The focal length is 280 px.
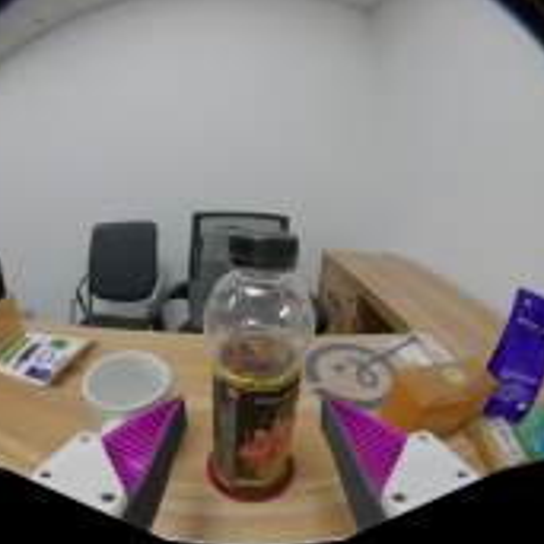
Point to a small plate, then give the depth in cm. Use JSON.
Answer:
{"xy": [224, 481], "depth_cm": 19.5}

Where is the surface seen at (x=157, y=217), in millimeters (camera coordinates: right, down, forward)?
(-636, -315, 1450)

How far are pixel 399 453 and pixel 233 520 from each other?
187 millimetres

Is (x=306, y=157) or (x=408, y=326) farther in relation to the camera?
(x=306, y=157)

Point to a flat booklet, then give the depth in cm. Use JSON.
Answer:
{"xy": [46, 357], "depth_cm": 33.2}

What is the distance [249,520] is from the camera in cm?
16.8

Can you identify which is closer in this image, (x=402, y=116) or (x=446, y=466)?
(x=446, y=466)

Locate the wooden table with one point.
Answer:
(27, 427)

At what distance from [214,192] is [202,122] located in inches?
16.34

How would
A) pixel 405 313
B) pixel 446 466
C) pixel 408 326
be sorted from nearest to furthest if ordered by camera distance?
pixel 446 466, pixel 408 326, pixel 405 313

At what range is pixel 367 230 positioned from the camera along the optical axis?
1631mm

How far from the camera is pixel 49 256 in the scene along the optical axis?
1377 millimetres

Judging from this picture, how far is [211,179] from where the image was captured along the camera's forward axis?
1.439 m

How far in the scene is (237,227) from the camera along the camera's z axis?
111.0 centimetres

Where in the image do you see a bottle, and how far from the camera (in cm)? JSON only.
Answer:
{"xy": [259, 380], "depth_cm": 15.2}

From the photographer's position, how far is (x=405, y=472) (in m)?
0.065

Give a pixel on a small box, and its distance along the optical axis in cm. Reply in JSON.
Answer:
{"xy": [434, 399], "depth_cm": 23.2}

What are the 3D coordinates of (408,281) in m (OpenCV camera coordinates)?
(0.499, 0.025, 0.927)

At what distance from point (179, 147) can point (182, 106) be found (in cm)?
25.5

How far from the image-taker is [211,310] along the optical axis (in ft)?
0.516

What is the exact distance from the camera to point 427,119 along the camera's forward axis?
1.032 m

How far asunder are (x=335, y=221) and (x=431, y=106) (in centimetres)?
89.7

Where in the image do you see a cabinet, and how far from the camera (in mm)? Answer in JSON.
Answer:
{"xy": [408, 300], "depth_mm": 736}
